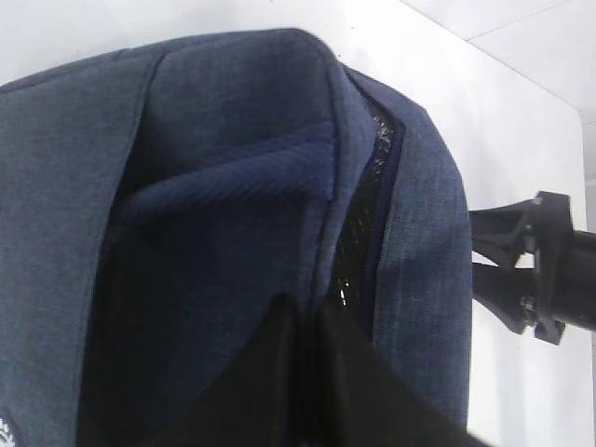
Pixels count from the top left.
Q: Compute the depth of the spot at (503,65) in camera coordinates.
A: That's 24.6 in.
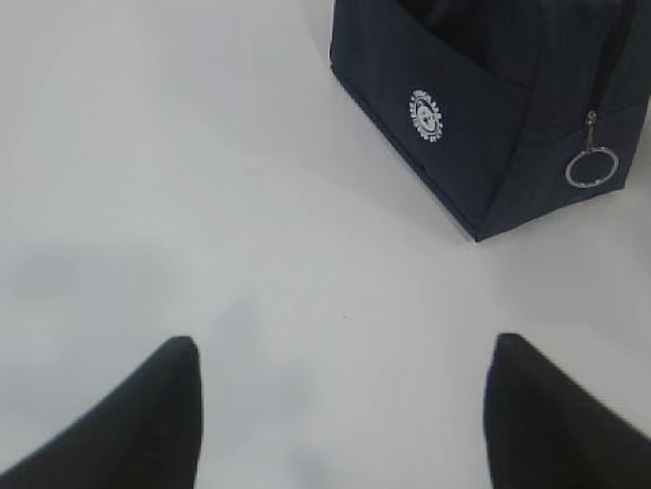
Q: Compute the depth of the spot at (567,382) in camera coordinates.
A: That's 3.9 in.
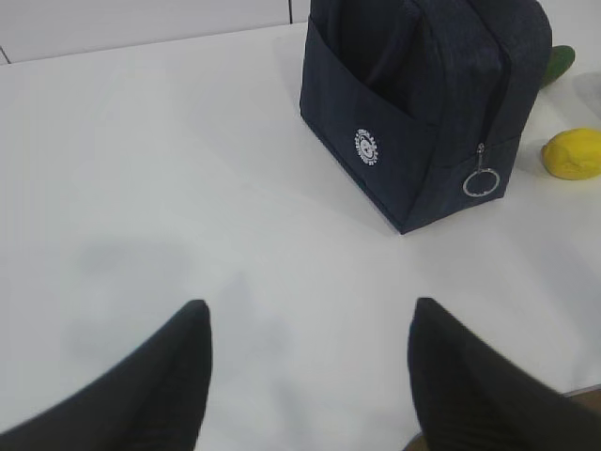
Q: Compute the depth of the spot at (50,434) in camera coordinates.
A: That's 2.5 in.
